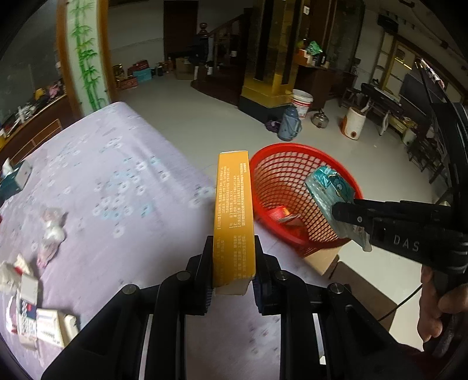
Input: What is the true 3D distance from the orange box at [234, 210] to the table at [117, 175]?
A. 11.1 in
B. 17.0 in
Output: A
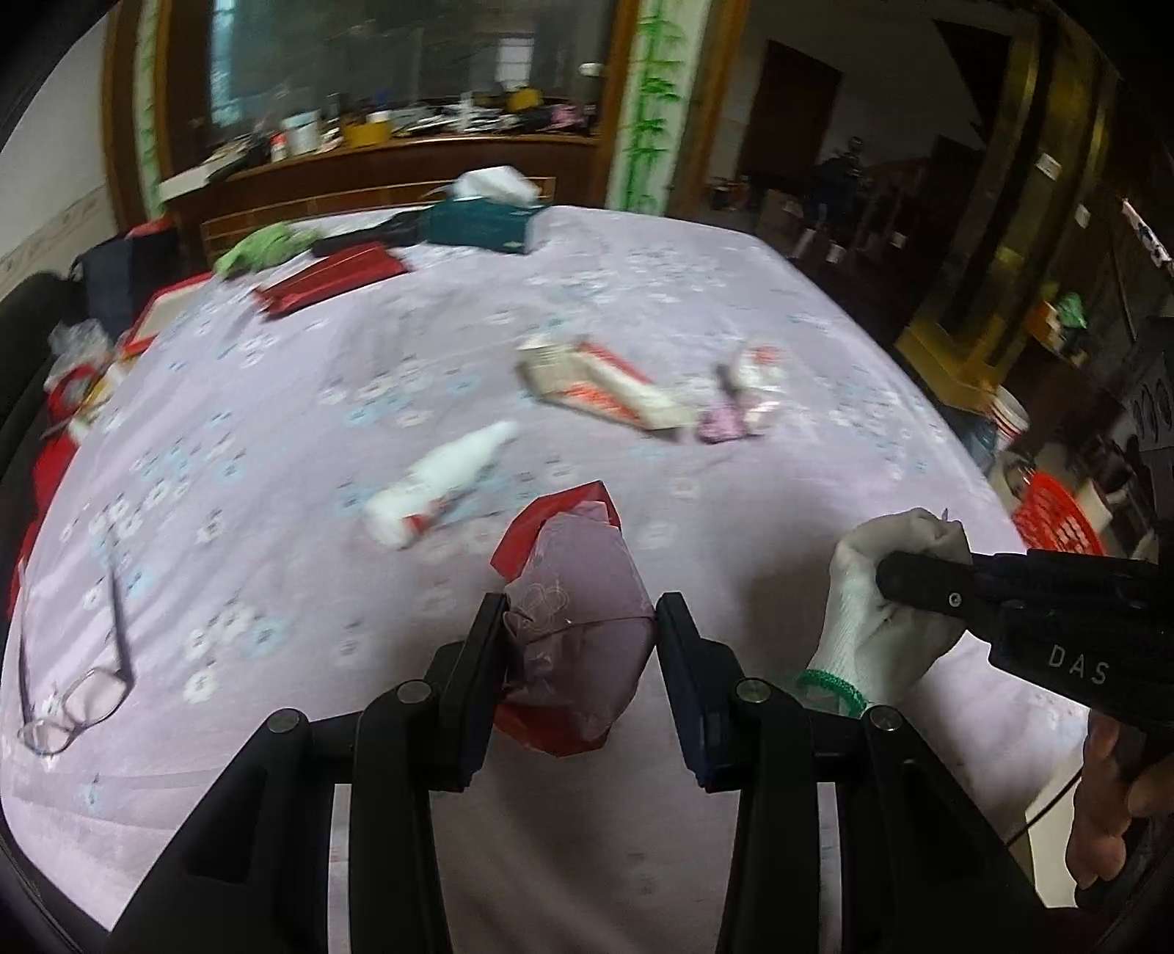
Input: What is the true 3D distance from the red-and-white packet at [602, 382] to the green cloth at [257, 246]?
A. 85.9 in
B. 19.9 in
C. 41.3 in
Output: B
